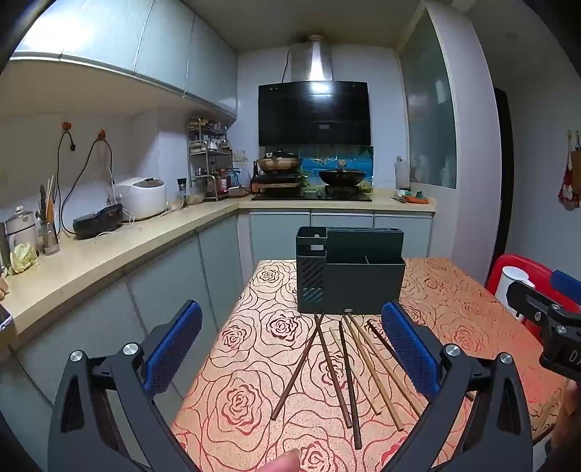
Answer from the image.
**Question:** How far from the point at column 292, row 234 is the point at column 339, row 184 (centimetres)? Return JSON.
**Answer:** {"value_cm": 46.0}

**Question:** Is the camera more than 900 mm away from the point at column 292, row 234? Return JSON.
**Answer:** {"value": true}

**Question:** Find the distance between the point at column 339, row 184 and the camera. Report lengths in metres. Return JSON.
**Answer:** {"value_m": 1.400}

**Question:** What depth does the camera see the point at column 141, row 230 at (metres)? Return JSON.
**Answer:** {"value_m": 0.749}

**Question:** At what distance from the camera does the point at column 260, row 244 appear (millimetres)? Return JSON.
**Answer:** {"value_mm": 1373}

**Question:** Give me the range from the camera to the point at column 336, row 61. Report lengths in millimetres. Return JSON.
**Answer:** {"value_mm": 1383}

